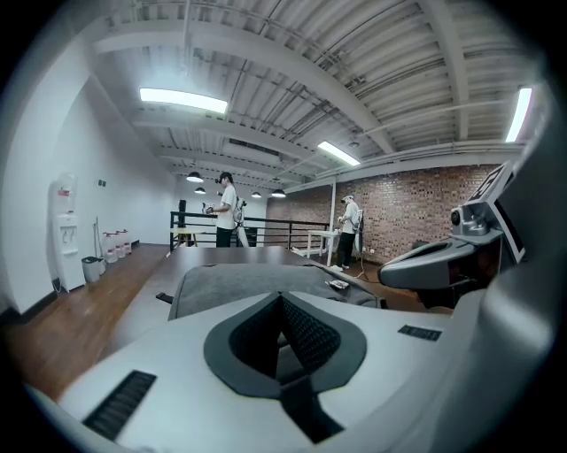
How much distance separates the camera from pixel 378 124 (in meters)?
1.915

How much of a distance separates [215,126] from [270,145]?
1.359 metres

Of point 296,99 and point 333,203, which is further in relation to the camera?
point 333,203

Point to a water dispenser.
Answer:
[63, 232]

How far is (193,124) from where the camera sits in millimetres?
2138

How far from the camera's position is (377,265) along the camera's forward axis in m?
3.043

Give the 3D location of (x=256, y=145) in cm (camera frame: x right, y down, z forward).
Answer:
(-63.4, -215.6, 336.3)

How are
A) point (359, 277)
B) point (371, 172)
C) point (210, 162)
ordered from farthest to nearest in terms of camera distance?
point (210, 162) > point (371, 172) > point (359, 277)

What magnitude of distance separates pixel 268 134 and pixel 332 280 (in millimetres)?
3575

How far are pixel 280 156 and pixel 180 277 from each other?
13.963 ft

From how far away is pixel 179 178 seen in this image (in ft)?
16.578

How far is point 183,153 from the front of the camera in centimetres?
360.9

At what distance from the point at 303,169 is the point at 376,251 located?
11.887 ft

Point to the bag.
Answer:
(238, 282)

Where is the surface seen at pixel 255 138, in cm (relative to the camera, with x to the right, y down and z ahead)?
(-56.5, -201.9, 283.4)

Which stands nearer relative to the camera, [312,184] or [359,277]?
[359,277]

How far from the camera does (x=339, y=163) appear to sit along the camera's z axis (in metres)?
4.158

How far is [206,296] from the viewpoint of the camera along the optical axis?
0.615 feet

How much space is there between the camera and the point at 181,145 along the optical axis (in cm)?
335.2
